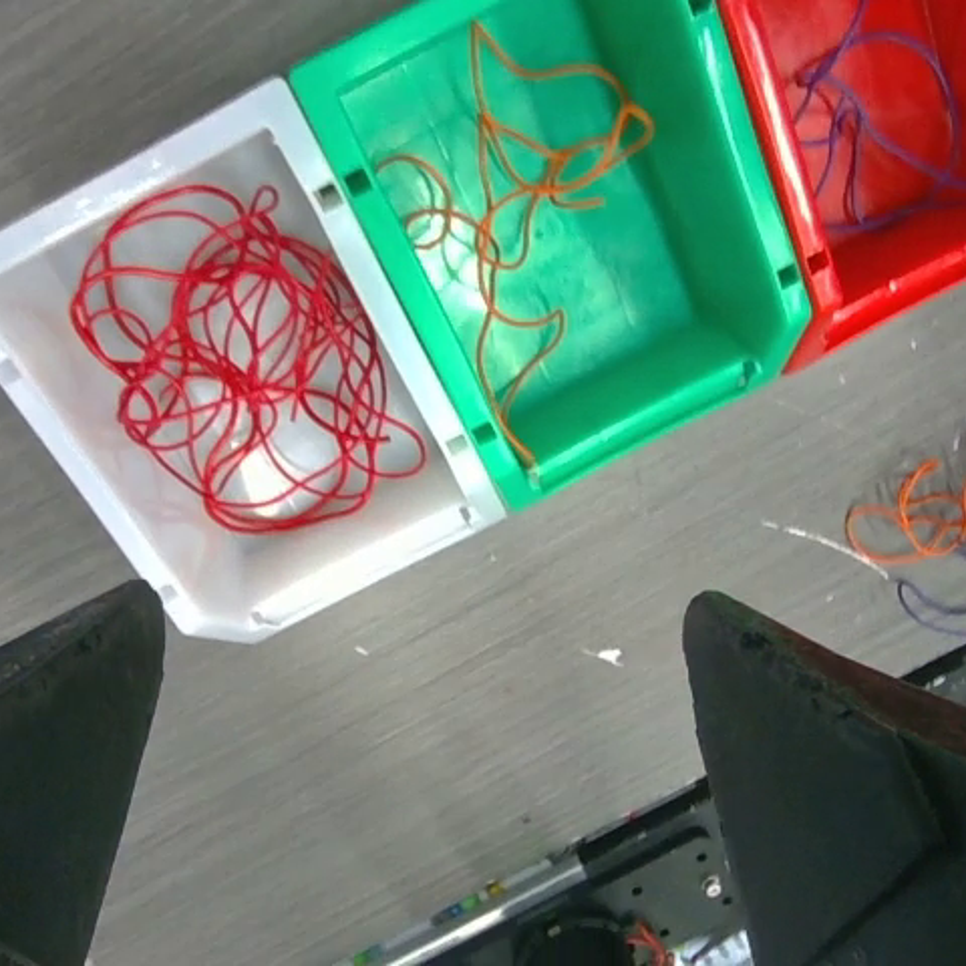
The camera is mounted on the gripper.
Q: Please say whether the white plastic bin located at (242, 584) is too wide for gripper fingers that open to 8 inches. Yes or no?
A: no
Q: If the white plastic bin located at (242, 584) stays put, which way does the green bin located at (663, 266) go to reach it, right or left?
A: left
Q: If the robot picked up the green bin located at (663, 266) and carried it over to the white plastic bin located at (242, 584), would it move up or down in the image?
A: down
